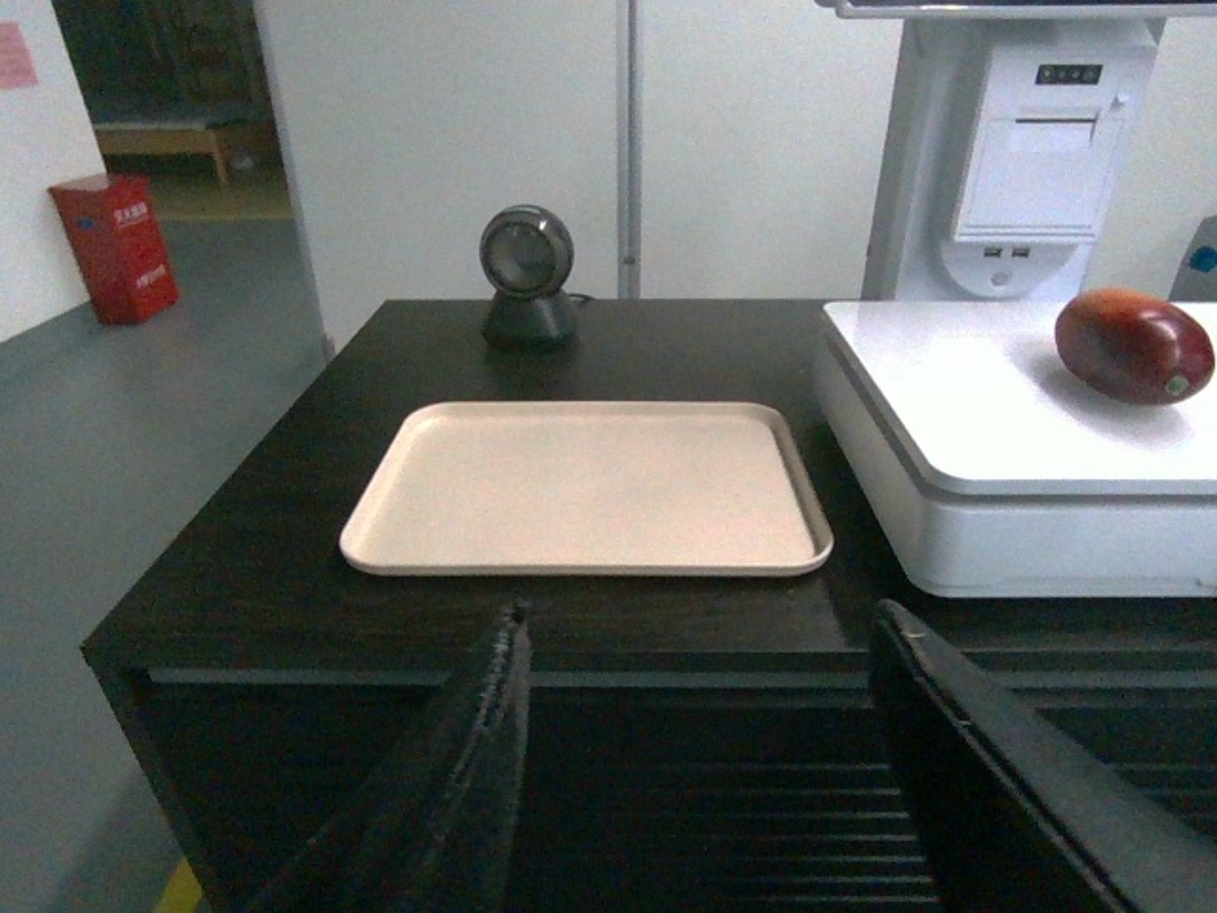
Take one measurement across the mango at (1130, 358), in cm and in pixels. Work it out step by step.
Actual size ≈ 6.2 cm
Endpoints: (1117, 398), (1151, 297)
Size in pixels = sqrt((1151 - 1117)^2 + (398 - 297)^2) = 107 px
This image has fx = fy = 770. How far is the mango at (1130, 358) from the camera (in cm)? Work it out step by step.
Depth = focal length * actual size / size in pixels = 770 * 6.2 / 107 = 44.6 cm
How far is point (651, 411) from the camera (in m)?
0.625
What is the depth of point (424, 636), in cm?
40.9
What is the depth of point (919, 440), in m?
0.409
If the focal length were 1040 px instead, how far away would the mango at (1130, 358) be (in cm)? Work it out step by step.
Depth = focal length * actual size / size in pixels = 1040 * 6.2 / 107 = 60.3 cm
